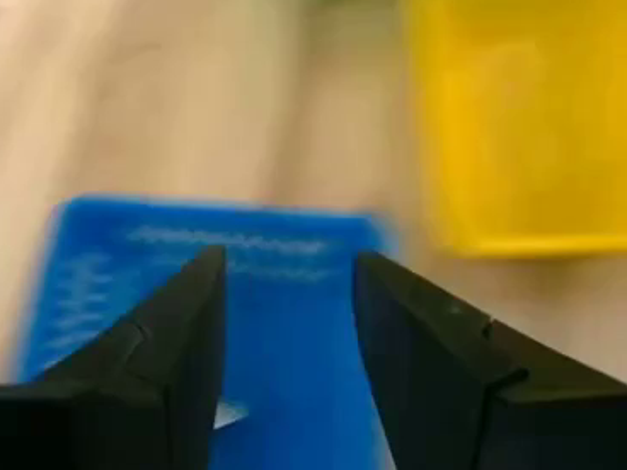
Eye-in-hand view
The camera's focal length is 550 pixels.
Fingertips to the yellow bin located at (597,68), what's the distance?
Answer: 20.2 cm.
